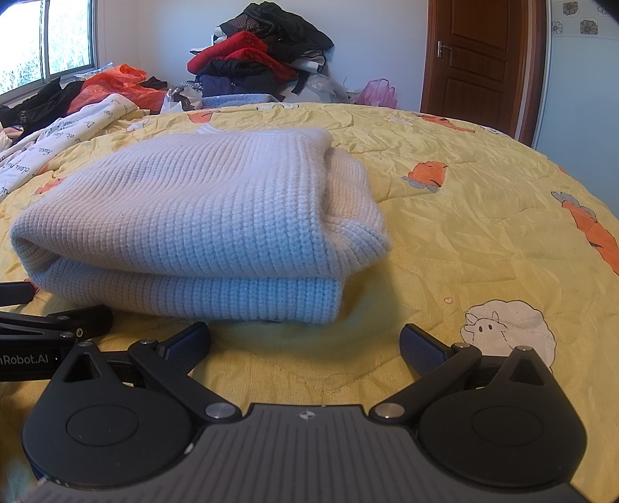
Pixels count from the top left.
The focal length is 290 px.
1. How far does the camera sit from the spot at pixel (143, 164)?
I'd say 6.7 inches.
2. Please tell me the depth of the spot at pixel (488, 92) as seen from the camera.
It's 68.2 inches away.
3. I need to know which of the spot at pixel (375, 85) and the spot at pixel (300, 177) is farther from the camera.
The spot at pixel (375, 85) is further.
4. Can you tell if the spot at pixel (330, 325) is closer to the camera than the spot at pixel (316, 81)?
yep
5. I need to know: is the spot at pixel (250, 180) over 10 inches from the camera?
nope
